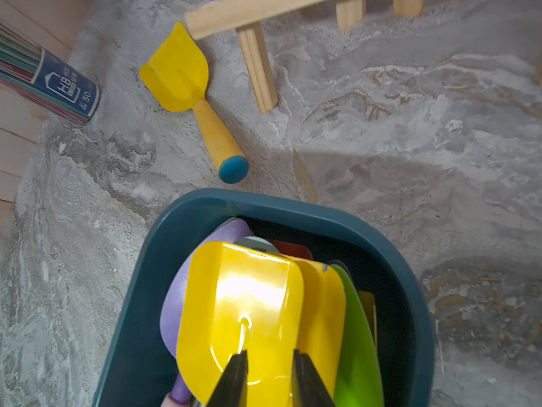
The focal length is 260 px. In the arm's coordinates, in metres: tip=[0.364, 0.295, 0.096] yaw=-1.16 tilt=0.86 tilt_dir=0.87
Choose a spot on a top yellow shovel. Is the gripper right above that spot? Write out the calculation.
Top yellow shovel: pixel (236, 311)
Where the gripper would land: (332, 338)
Offset right in the picture ≈ -0.032 m
Offset up in the picture ≈ 0.016 m
Picture right, in the arm's axes = (cos(yaw), sin(yaw)) = (cos(-1.16), sin(-1.16)) = (0.399, -0.917)
Picture up, in the arm's axes = (-sin(yaw), cos(yaw)) = (0.917, 0.399)
Move = offset right × picture right + offset up × picture up = -0.032 × (0.399, -0.917) + 0.016 × (0.917, 0.399) = (0.002, 0.036) m
New position = tip + move = (0.364, 0.295) + (0.002, 0.036) = (0.366, 0.331) m
Length of the move = √(0.002² + 0.036²) = 0.036 m
Lined up (within 0.02 m)? 0.036 ≥ 0.02, so no
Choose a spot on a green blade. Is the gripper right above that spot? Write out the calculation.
Green blade: pixel (357, 352)
Where the gripper would land: (332, 338)
Offset right in the picture ≈ 0.025 m
Offset up in the picture ≈ 0.001 m
Picture right, in the arm's axes = (cos(yaw), sin(yaw)) = (cos(-1.16), sin(-1.16)) = (0.399, -0.917)
Picture up, in the arm's axes = (-sin(yaw), cos(yaw)) = (0.917, 0.399)
Move = offset right × picture right + offset up × picture up = 0.025 × (0.399, -0.917) + 0.001 × (0.917, 0.399) = (0.011, -0.023) m
New position = tip + move = (0.364, 0.295) + (0.011, -0.023) = (0.375, 0.272) m
Length of the move = √(0.011² + (-0.023)²) = 0.025 m
Lined up (within 0.02 m)? 0.025 ≥ 0.02, so no
